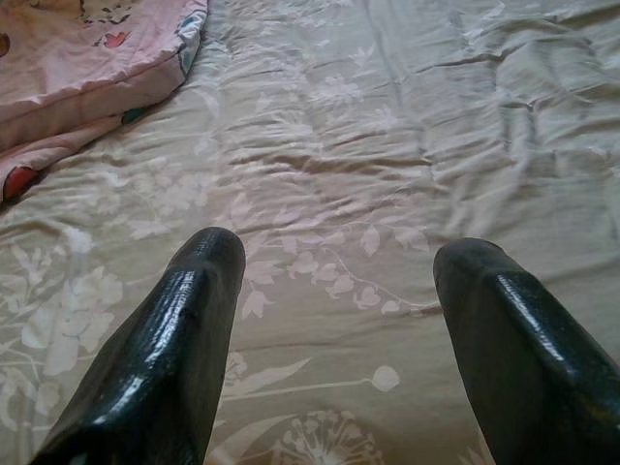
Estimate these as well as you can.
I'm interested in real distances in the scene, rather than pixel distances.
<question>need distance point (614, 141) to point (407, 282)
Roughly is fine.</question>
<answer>30 cm</answer>
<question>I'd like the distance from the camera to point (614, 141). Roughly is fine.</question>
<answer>43 cm</answer>
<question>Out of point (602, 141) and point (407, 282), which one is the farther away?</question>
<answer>point (602, 141)</answer>
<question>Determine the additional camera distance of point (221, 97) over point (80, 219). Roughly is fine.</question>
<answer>14 cm</answer>
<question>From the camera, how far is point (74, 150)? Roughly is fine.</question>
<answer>58 cm</answer>
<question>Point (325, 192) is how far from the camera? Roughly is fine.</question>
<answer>46 cm</answer>
